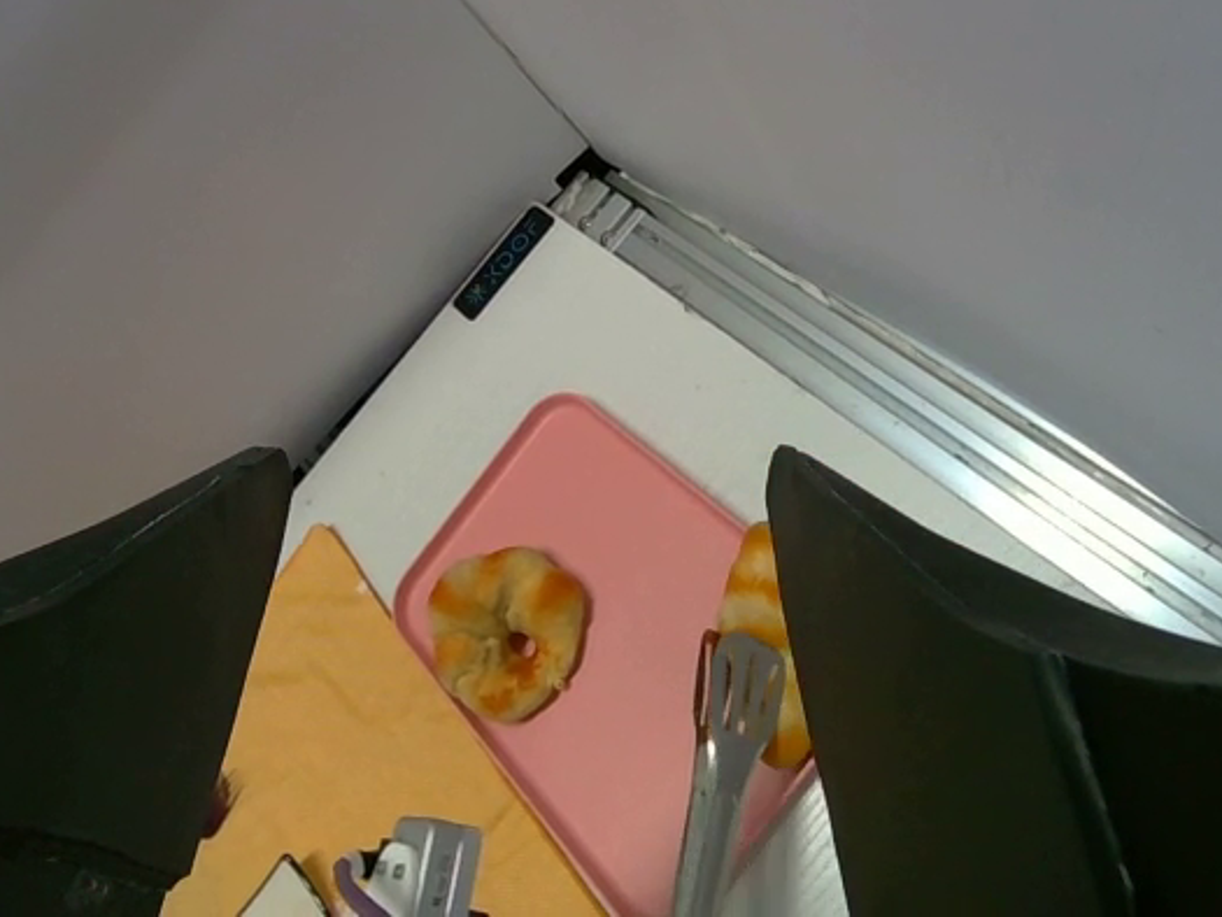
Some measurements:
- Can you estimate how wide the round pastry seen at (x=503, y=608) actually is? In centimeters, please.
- Around 10.2 cm across.
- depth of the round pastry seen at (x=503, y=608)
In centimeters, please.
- Looks like 60.6 cm.
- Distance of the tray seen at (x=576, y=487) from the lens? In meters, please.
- The camera is 0.651 m from the tray seen at (x=576, y=487).
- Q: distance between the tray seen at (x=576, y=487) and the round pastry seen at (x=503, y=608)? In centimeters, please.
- Close to 10.0 cm.
